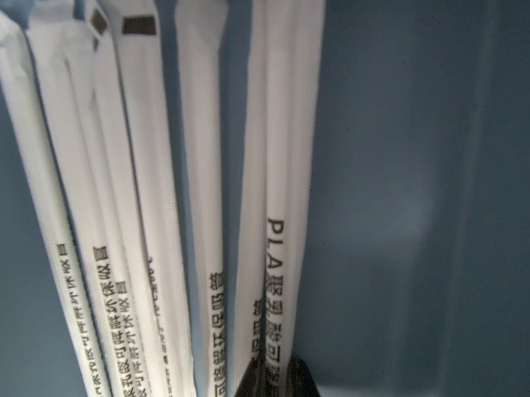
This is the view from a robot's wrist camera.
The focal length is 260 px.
Find the gripper-frame vertical offset from the pointing axis to the straw at x=285, y=149. In centimetres, please.
Answer: up: 7
Find the gripper-frame vertical offset from the pointing axis to the box at x=489, y=190. In centimetres, please.
Answer: up: 7
How far to the left or right of where the gripper is pointing is the box at x=489, y=190 in centimetres?
Answer: right: 5
